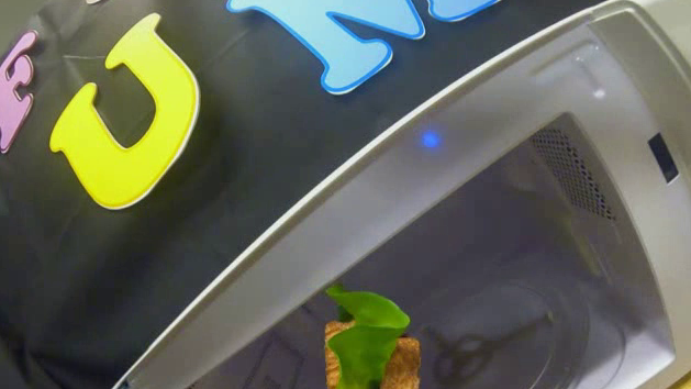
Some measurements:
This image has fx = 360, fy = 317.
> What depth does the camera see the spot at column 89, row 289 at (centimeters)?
Close to 49.7 cm.
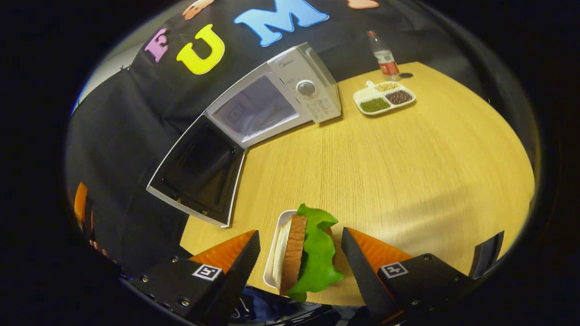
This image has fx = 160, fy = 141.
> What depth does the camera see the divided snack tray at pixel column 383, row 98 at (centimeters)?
Close to 34.0 cm.
